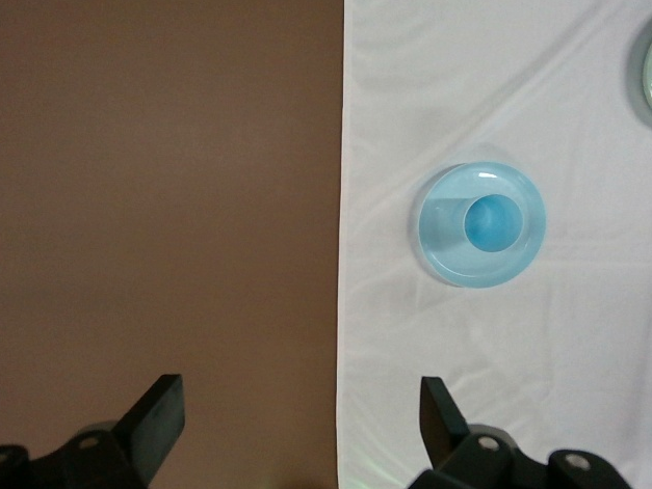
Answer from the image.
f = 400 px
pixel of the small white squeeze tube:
small white squeeze tube not found
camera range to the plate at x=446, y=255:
23.4 inches
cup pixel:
x=492, y=223
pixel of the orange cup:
not in this picture
